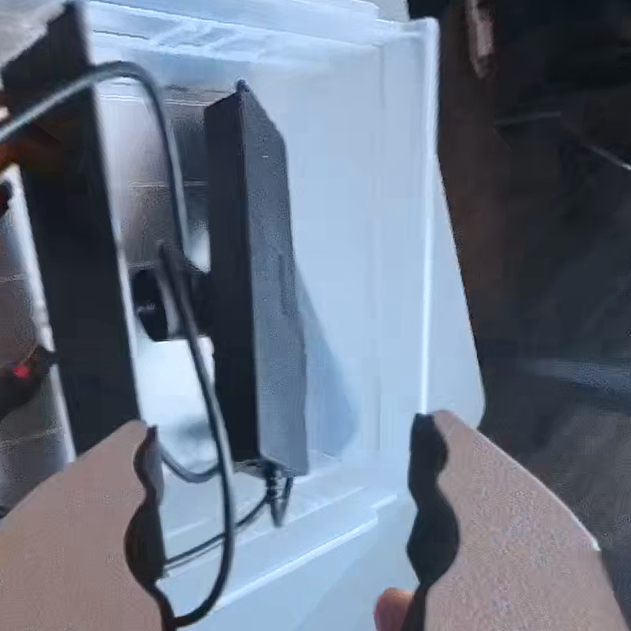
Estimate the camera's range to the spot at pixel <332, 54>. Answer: 30.1 cm
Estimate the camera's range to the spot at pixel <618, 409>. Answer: 236.6 cm
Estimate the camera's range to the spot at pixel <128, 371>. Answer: 22.6 cm
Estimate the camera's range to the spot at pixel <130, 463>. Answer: 10.6 cm
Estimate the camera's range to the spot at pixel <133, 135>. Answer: 30.9 cm
